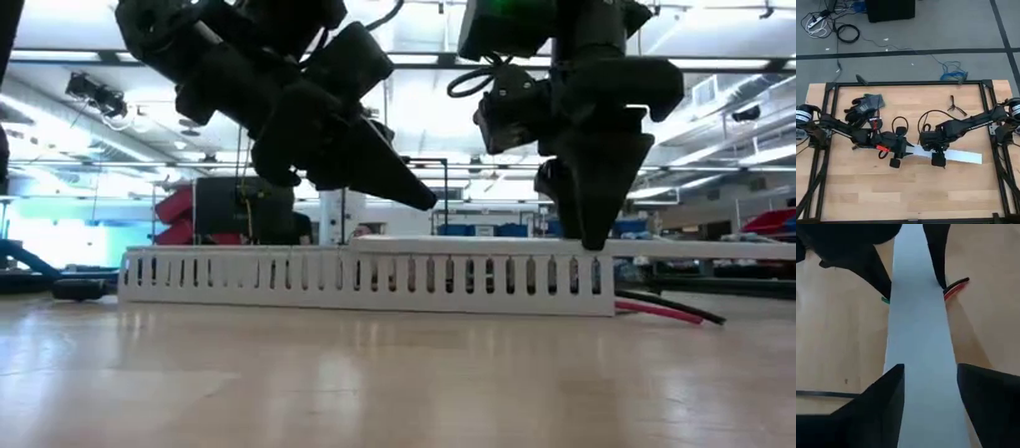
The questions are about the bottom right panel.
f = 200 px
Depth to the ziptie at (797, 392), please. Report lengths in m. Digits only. 0.219
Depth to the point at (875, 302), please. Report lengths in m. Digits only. 0.277
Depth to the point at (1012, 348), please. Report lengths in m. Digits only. 0.186
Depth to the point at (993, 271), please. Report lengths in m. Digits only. 0.255
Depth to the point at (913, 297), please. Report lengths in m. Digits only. 0.177
